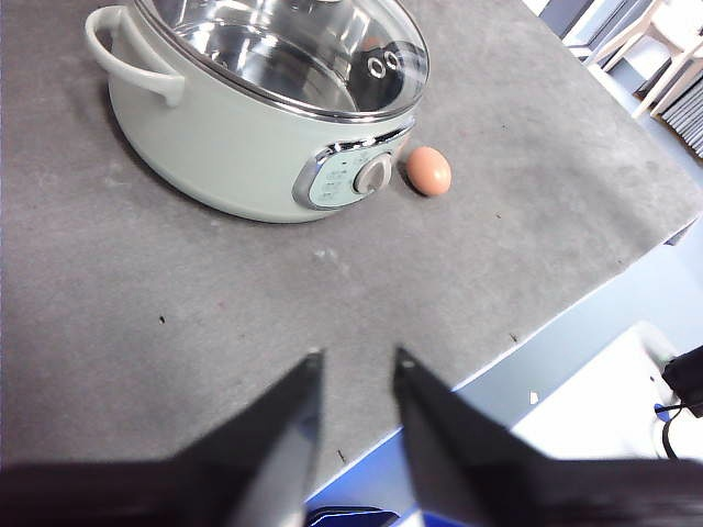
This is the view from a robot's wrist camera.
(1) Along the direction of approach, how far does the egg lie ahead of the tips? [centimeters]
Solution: 41.6 centimetres
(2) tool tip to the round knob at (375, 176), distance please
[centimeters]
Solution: 27.9 centimetres
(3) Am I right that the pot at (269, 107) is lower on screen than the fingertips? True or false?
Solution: false
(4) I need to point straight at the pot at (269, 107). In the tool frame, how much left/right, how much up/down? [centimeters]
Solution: 5.7 centimetres left, 5.4 centimetres up
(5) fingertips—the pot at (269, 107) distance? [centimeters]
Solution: 23.1 centimetres
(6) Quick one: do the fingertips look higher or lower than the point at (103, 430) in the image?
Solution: higher
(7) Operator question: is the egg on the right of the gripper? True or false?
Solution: true
